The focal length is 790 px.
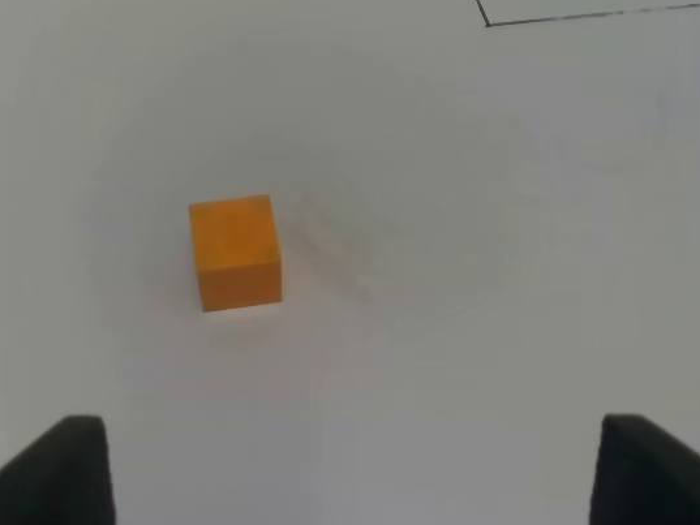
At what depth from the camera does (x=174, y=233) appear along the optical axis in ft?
1.351

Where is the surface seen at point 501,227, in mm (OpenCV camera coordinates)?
(82, -19, 428)

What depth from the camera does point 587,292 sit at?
409mm

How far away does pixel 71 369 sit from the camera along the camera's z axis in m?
0.367

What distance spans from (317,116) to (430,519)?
0.236 metres

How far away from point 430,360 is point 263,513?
106 millimetres

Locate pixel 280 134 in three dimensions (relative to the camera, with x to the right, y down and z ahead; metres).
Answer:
(-0.040, -0.074, 0.454)

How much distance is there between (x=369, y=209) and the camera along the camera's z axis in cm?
42.9

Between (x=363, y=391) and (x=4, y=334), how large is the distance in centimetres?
17.1

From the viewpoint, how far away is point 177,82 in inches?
18.52

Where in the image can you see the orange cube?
(236, 253)

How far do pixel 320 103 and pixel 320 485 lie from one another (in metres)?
0.227

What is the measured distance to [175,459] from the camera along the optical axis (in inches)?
13.70

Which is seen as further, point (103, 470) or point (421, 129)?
point (421, 129)

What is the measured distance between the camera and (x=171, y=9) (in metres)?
0.504

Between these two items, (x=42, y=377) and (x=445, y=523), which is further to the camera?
(x=42, y=377)

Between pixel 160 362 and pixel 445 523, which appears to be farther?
pixel 160 362

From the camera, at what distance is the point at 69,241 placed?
0.405 m
